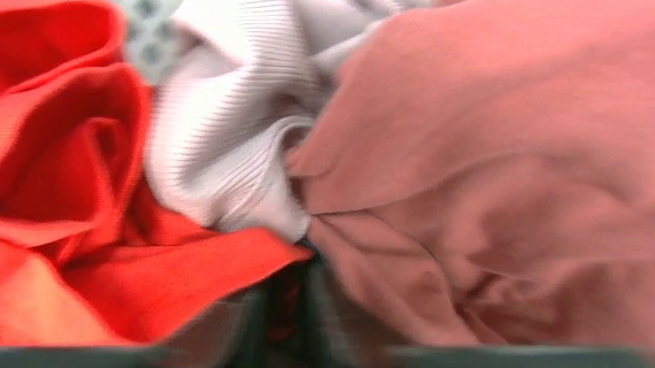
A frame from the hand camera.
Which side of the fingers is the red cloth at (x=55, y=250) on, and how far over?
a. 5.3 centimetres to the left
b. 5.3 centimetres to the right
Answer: a. 5.3 centimetres to the left
